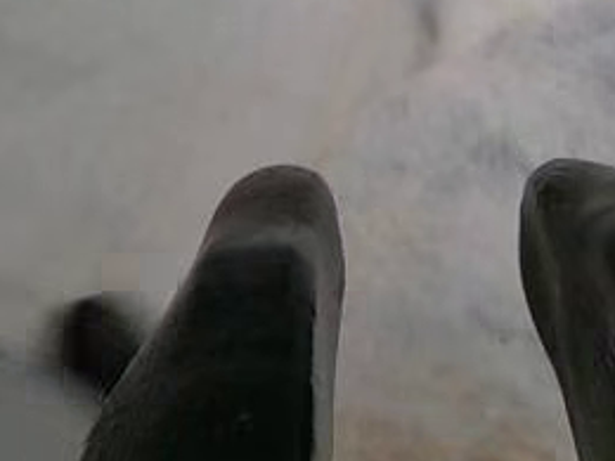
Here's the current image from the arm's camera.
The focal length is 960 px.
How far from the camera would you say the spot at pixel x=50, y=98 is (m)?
Roughly 0.658m.
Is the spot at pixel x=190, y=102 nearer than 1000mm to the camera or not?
Yes.
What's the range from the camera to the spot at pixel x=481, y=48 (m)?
Roughly 0.678m.
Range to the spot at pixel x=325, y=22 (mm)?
Roughly 671mm.
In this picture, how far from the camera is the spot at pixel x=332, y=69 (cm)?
Roughly 67.0cm.
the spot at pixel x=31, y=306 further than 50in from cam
No.
